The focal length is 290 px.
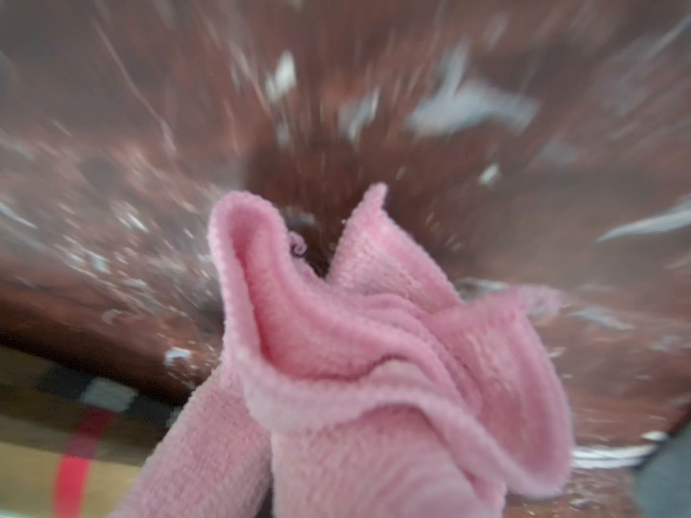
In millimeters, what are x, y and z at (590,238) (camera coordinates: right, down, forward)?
(63, -5, 80)

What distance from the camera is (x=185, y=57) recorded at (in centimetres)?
6.0

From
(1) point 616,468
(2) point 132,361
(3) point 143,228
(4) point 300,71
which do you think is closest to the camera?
(4) point 300,71

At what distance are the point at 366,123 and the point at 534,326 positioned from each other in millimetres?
80

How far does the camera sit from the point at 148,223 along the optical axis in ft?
0.269

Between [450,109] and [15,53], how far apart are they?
9.9 centimetres

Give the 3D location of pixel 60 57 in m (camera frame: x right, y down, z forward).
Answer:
(-0.065, -0.043, 0.060)

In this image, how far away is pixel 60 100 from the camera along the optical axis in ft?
0.213

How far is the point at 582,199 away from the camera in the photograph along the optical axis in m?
0.075

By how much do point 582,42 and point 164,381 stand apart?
0.167 metres

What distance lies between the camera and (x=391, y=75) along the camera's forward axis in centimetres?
6.2

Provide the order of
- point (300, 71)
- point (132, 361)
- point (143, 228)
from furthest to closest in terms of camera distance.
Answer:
point (132, 361) > point (143, 228) > point (300, 71)

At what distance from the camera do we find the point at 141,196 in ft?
0.254

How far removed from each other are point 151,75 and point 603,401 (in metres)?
0.173

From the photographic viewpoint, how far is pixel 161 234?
84 mm

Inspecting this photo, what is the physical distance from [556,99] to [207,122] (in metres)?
0.077

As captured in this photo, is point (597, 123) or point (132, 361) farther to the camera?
point (132, 361)

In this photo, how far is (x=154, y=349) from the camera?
0.367 ft

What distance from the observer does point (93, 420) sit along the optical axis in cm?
10.2

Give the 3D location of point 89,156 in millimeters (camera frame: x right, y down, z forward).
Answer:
(-68, -25, 72)

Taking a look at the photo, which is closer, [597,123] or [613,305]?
[597,123]

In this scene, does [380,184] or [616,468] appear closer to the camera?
[380,184]

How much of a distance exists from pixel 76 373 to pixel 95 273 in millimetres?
57
